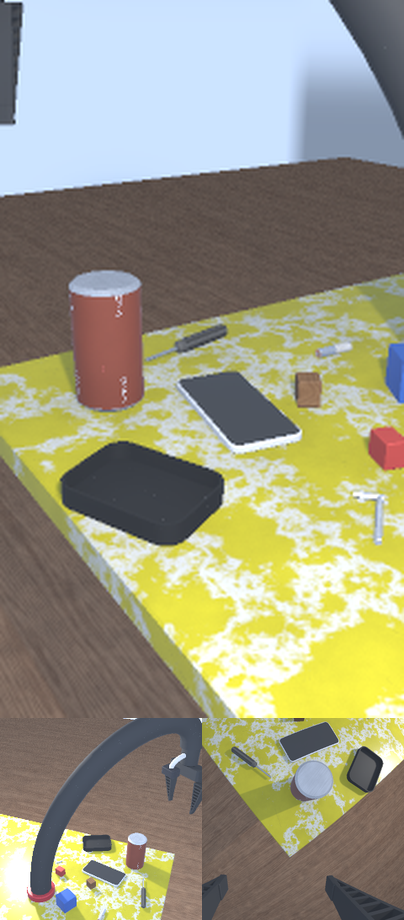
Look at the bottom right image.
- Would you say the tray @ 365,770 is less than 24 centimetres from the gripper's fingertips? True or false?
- false
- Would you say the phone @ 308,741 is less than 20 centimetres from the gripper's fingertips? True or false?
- false
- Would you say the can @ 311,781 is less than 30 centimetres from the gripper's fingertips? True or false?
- true
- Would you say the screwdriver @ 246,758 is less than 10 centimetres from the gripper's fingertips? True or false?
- false
